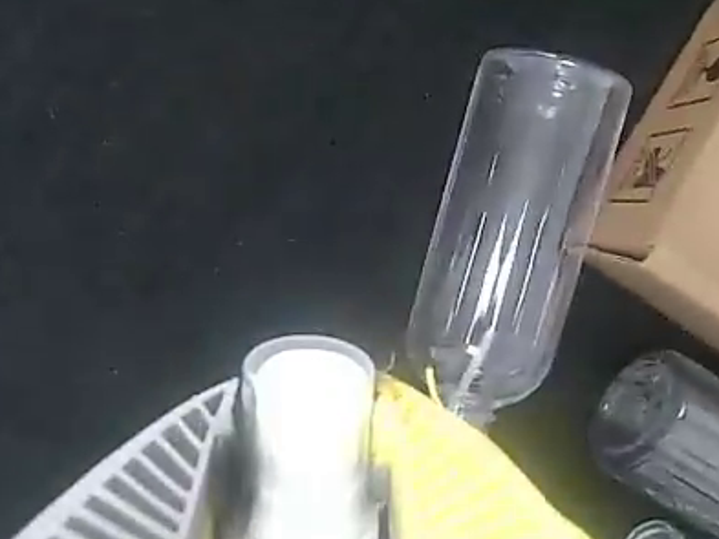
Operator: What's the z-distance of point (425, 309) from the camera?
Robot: approx. 25.0 cm
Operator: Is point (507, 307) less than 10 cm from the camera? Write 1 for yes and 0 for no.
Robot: 0
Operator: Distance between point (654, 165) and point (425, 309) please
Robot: approx. 7.9 cm
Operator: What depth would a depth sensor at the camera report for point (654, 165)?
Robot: approx. 24.4 cm
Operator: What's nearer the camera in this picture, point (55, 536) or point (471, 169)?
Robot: point (55, 536)
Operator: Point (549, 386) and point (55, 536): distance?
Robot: approx. 19.7 cm
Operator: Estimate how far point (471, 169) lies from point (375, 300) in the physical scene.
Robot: approx. 5.0 cm
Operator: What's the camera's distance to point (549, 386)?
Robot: approx. 26.6 cm
